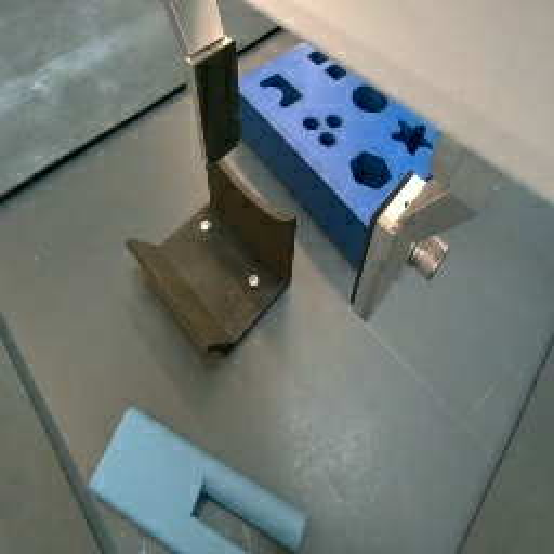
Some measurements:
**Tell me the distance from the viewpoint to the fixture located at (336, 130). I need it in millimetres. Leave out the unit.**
374

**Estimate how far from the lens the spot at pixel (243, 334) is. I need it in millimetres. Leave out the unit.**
314

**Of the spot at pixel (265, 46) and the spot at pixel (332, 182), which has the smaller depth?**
spot at pixel (332, 182)

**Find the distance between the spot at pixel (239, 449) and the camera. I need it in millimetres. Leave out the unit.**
272

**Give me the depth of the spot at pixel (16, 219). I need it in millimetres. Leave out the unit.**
375

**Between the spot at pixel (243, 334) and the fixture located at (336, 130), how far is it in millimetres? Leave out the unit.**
199

